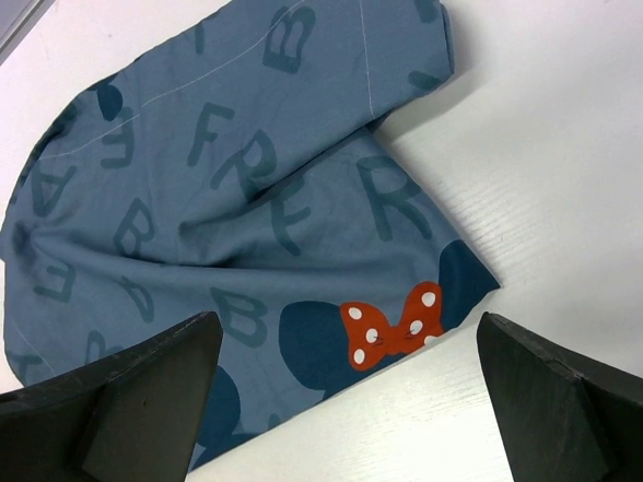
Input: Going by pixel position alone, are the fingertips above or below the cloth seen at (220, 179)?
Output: The fingertips appear below the cloth seen at (220, 179) in the shot.
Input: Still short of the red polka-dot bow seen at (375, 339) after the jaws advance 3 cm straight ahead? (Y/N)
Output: Y.
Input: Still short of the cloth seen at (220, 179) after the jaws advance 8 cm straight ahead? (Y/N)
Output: Y.
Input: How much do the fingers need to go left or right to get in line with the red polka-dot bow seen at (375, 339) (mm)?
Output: Close to 19 mm right.
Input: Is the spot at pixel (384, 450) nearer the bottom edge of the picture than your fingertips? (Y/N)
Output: Y.
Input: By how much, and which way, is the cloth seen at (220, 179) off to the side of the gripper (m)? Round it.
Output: That's 0.09 m left.
